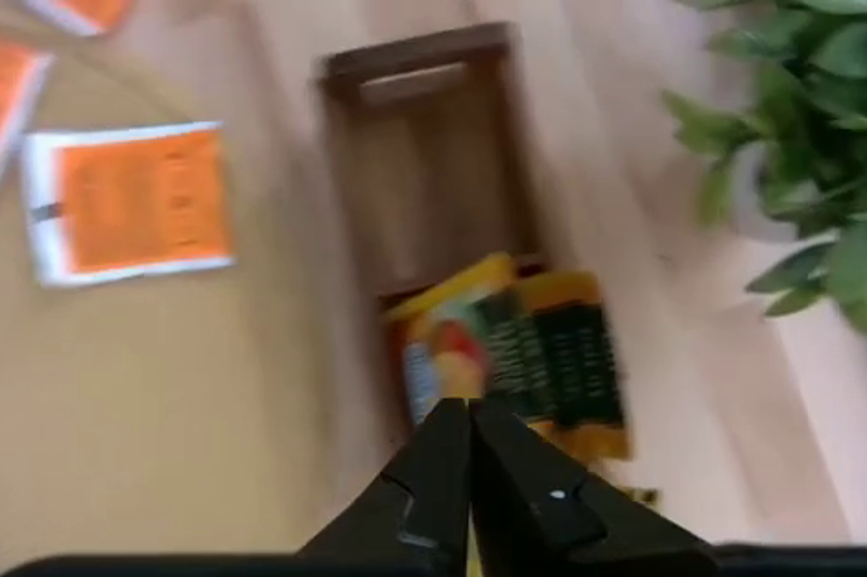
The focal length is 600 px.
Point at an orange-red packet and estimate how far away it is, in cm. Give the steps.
Location: (126, 201)
Edges: (28, 213), (224, 189)
Size in pixels = √((224 - 28)² + (213 - 189)²) = 197 px
Actual size ≈ 8.7 cm
Depth = focal length × actual size / size in pixels = 600 × 8.7 / 197 = 26.5 cm
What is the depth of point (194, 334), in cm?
26.5
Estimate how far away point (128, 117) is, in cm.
26.4
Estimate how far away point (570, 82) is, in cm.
27.3
